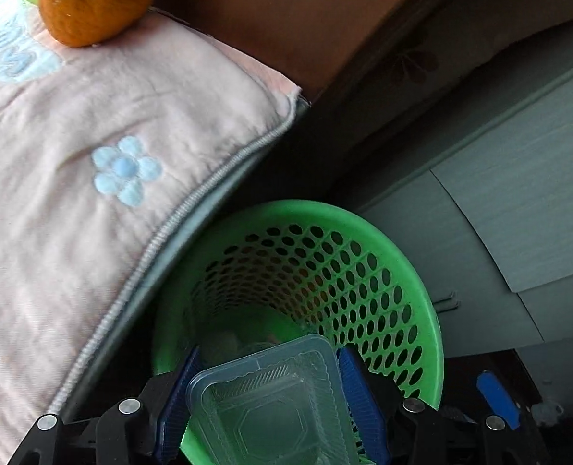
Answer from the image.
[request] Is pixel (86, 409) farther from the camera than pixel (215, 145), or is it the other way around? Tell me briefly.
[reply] The farther one is pixel (215, 145).
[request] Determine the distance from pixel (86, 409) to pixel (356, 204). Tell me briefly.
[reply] I'd say 0.627 meters.
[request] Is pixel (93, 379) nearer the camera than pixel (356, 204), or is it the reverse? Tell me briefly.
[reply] Closer: pixel (93, 379)
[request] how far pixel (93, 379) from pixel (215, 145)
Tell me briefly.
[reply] Around 0.154 meters, point to point.
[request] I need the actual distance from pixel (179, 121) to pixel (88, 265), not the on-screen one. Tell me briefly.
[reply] Best guess: 0.110 meters.
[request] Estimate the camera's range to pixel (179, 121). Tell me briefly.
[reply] That's 0.179 meters.
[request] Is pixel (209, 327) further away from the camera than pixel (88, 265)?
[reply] Yes.
